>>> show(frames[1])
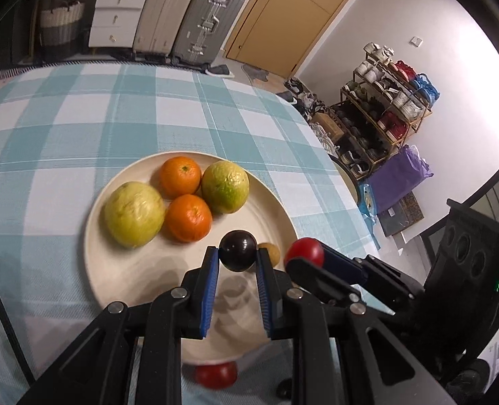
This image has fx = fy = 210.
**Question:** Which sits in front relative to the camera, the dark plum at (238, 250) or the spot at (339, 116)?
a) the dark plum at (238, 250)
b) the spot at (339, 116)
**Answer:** a) the dark plum at (238, 250)

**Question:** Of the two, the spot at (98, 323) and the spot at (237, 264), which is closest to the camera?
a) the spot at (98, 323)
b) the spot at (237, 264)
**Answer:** a) the spot at (98, 323)

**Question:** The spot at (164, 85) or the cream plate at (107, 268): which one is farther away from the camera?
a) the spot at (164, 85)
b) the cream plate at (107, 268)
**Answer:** a) the spot at (164, 85)

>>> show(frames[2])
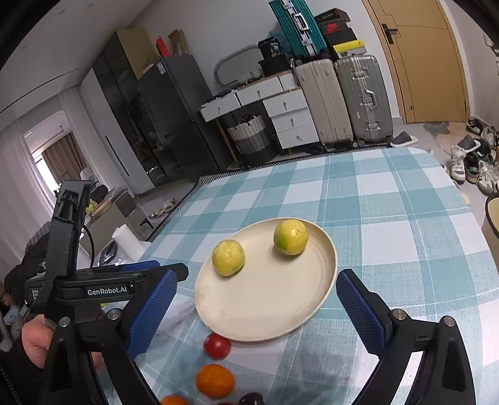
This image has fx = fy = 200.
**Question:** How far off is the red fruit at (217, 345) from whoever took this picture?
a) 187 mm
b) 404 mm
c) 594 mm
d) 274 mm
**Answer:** a) 187 mm

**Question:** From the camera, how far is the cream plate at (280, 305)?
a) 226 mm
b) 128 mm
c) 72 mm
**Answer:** a) 226 mm

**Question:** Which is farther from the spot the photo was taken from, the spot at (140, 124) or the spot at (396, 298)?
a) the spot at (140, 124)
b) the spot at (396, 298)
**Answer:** a) the spot at (140, 124)

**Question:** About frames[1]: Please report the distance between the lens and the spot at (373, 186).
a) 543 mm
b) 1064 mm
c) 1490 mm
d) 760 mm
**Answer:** c) 1490 mm

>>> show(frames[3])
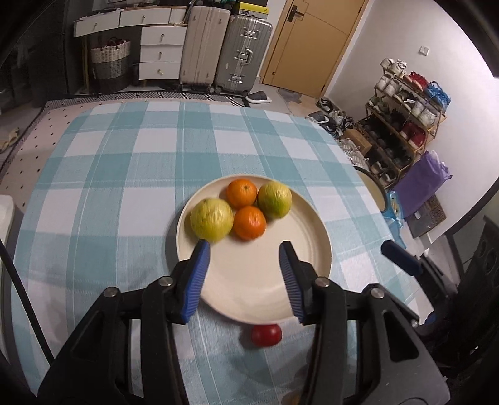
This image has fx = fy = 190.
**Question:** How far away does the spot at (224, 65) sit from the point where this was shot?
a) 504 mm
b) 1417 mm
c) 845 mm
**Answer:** b) 1417 mm

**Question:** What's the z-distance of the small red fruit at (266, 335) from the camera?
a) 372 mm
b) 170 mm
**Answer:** b) 170 mm

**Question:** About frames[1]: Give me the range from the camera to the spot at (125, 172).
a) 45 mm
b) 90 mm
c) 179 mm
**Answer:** c) 179 mm

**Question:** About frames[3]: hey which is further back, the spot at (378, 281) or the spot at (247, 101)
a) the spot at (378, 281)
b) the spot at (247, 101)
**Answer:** b) the spot at (247, 101)

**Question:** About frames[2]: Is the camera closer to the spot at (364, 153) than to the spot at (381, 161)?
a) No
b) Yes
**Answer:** a) No

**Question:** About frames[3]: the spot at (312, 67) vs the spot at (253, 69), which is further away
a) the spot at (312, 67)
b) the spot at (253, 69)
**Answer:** a) the spot at (312, 67)

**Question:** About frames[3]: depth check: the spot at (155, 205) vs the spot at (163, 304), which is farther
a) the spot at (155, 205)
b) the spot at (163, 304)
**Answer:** a) the spot at (155, 205)

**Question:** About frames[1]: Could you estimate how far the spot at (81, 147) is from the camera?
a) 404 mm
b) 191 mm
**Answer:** b) 191 mm

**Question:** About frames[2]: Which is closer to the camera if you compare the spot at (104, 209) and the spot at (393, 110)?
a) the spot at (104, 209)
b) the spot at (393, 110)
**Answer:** a) the spot at (104, 209)

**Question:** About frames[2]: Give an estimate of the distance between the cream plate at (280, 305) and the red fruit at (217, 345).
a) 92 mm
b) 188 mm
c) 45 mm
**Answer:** a) 92 mm

